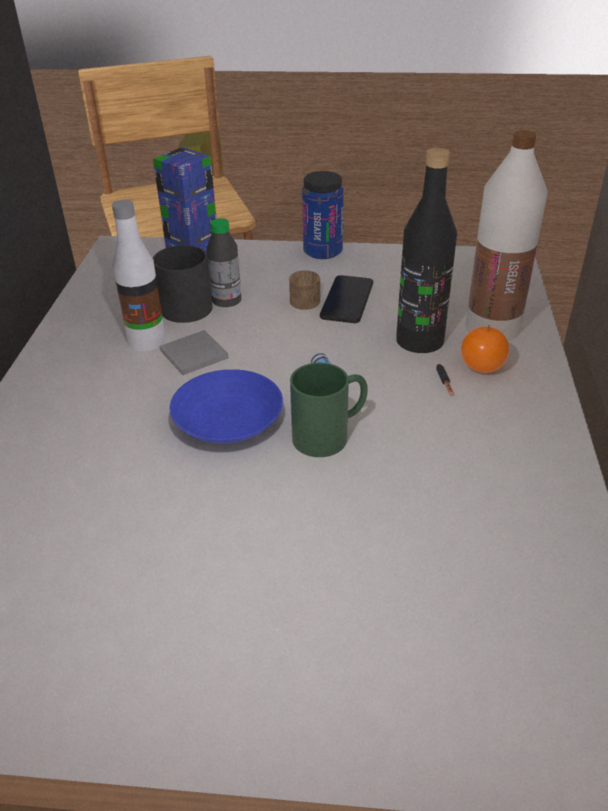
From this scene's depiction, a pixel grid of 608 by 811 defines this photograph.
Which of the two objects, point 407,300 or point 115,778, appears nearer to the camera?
point 115,778

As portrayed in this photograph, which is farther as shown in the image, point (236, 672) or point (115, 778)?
point (236, 672)

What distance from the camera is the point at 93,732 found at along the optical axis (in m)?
0.695

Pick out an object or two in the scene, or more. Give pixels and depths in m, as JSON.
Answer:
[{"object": "mug", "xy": [183, 285], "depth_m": 1.197}]

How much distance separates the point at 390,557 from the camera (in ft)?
2.785

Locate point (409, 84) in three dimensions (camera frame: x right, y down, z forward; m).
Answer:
(0.703, -2.136, 4.989)

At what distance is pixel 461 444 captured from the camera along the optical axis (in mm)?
995

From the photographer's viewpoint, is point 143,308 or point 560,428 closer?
point 560,428

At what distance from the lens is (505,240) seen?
107.4 cm

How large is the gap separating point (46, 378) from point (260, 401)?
334 millimetres

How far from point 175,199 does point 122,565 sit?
688 mm

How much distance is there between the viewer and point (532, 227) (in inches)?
41.93

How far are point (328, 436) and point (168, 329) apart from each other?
0.403 metres

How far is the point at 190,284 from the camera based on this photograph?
1.200 metres

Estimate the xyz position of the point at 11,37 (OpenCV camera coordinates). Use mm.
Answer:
(-487, -612, 1248)

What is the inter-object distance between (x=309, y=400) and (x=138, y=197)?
180.1 cm

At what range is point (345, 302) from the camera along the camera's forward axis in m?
1.266

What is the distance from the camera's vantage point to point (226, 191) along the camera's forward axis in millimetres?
2522
